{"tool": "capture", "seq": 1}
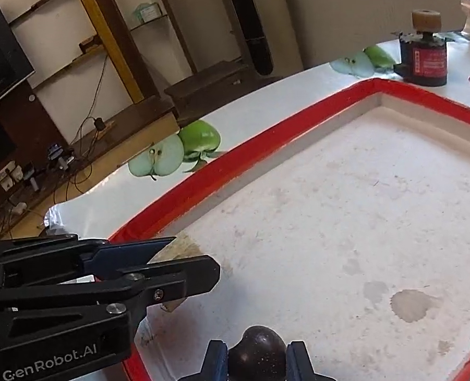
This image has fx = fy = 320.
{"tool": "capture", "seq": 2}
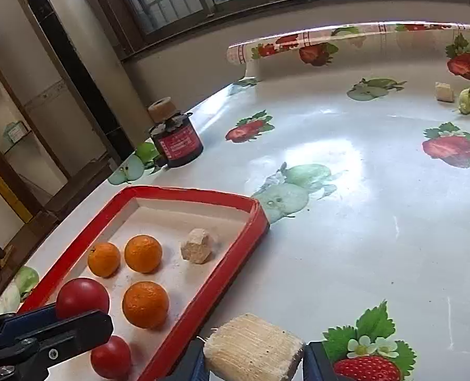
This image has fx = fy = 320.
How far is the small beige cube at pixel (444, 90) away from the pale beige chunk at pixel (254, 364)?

408 mm.

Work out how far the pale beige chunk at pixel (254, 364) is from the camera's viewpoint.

97 mm.

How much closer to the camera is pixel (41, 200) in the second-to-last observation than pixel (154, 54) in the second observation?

350 mm.

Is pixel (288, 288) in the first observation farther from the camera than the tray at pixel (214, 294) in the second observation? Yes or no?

No.

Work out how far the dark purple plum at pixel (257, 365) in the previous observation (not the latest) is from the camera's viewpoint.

106 mm.

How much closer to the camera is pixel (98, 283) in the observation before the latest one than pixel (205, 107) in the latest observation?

454 mm.

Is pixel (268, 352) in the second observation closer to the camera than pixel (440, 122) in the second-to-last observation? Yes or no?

Yes.

